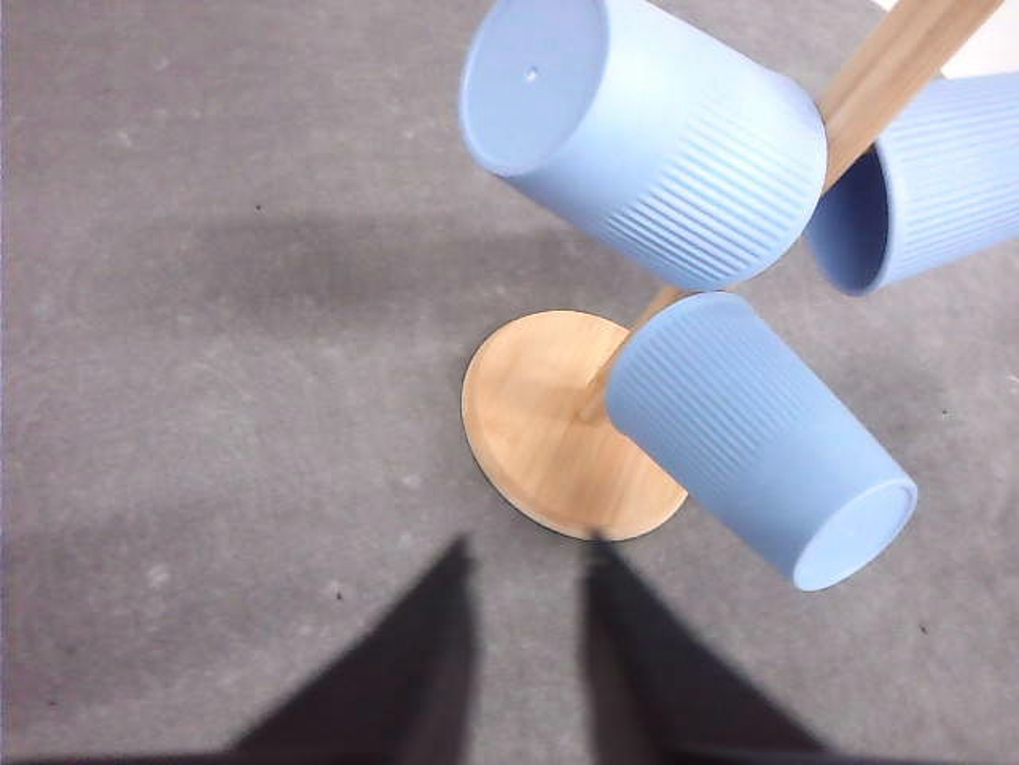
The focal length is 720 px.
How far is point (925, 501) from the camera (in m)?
0.50
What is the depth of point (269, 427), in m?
0.38
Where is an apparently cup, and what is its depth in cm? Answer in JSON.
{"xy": [645, 131], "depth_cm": 19.9}
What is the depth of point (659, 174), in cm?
21.0
